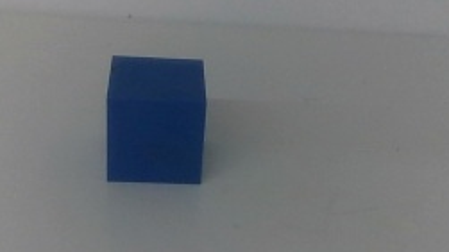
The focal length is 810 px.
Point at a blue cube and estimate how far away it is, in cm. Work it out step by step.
Position in the image: (158, 120)
Opposite edges: (153, 183), (158, 58)
Apparent size = sqrt((158 - 153)^2 + (183 - 58)^2) = 125 px
Actual size: about 6.9 cm
Distance = focal length * actual size / apparent size = 810 * 6.9 / 125 = 44.7 cm
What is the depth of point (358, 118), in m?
0.518
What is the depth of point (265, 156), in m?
0.472
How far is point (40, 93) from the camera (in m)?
0.518
